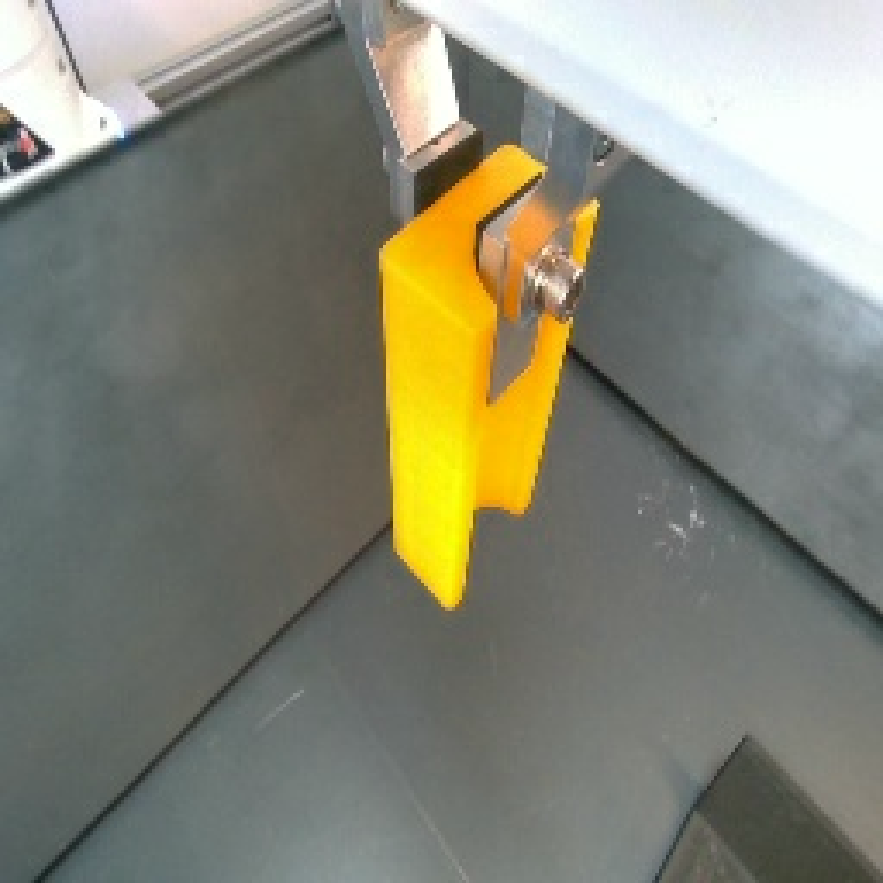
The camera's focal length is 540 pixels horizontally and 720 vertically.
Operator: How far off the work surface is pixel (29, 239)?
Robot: 15.6 cm
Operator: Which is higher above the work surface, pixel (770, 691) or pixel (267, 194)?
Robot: pixel (267, 194)
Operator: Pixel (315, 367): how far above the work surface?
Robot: 7.5 cm
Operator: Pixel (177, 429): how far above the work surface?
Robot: 8.8 cm
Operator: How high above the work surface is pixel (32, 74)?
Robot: 13.9 cm
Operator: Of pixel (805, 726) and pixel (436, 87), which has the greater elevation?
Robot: pixel (436, 87)
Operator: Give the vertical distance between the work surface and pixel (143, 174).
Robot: 15.7 cm
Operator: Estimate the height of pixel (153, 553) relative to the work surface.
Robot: 6.2 cm
